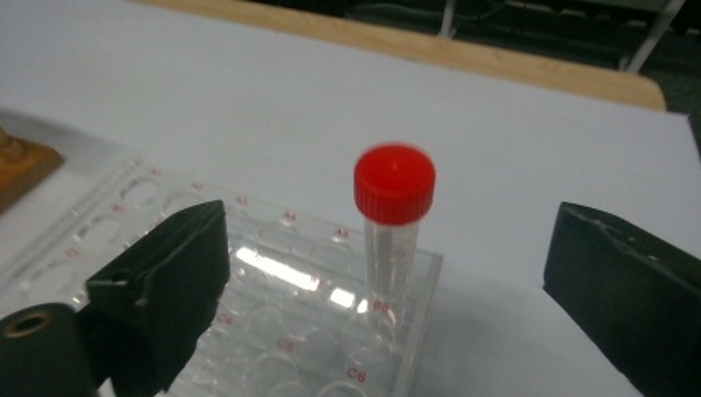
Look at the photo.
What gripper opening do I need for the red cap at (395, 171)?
19 mm
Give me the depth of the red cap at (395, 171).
89 mm
